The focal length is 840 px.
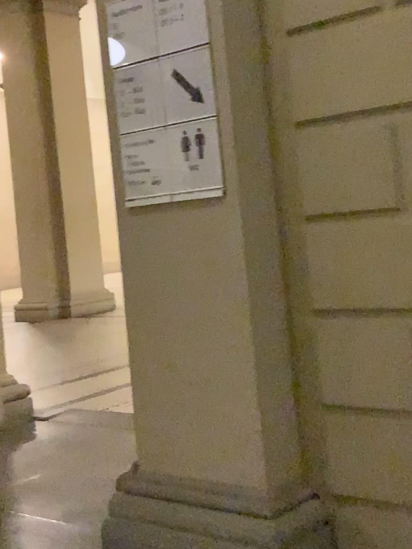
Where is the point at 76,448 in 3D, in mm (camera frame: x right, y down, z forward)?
(-615, 831, 4203)

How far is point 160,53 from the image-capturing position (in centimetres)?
260

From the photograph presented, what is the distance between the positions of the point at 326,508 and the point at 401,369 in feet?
1.66

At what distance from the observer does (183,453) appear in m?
2.75

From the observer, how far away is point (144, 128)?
8.81 ft

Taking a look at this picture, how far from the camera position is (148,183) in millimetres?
2697

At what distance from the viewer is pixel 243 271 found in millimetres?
2489

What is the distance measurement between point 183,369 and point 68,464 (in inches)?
59.2

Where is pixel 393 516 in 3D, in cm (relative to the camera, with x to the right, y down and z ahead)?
(53, 68, 242)

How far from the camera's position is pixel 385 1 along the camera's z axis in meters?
2.24

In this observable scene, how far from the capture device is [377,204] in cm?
234

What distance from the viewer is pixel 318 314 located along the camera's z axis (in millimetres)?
2518

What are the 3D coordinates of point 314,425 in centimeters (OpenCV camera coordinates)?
(33, 45, 257)

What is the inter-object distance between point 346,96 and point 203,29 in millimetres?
487

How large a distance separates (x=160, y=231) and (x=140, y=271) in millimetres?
153

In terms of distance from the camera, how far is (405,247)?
230 cm
